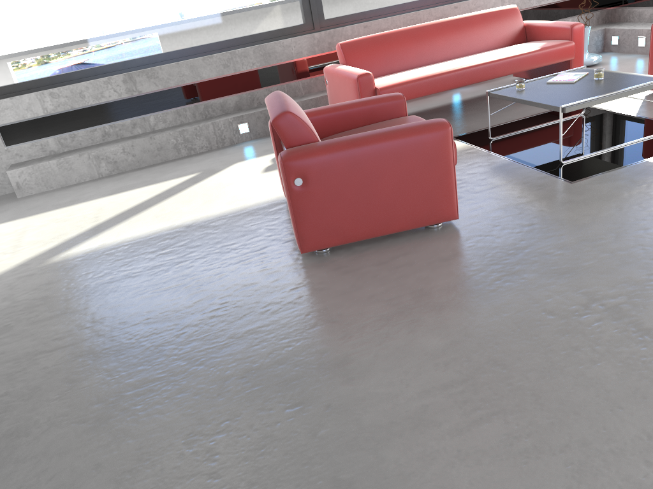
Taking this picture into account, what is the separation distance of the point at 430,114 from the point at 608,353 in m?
4.32

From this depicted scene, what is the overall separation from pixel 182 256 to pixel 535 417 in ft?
8.46

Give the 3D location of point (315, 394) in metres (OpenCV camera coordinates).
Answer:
(-0.04, 0.62, 2.35)

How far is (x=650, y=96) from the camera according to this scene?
5.38 m

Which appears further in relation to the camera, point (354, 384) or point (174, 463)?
point (354, 384)

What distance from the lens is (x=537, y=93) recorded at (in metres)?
4.52

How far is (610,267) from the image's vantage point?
2.84 m

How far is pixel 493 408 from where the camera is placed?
6.92ft

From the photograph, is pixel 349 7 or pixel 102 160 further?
pixel 349 7

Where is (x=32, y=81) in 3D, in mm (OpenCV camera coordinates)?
(-3107, -1731, 5984)

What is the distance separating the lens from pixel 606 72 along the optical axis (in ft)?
15.6

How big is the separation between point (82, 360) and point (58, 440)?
1.94 ft

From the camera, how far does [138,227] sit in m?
4.53

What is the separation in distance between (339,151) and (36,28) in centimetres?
439

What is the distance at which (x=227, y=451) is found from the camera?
2.14 meters

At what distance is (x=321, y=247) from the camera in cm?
348

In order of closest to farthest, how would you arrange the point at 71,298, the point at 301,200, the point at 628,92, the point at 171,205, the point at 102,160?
1. the point at 301,200
2. the point at 71,298
3. the point at 628,92
4. the point at 171,205
5. the point at 102,160

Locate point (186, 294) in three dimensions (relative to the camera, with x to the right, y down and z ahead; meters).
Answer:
(-0.83, 0.30, 3.35)

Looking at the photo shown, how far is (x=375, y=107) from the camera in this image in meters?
4.18

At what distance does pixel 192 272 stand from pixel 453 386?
6.44ft

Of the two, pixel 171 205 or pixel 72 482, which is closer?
pixel 72 482

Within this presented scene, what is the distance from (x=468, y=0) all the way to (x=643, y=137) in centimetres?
365

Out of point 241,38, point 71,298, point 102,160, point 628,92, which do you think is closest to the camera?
point 71,298
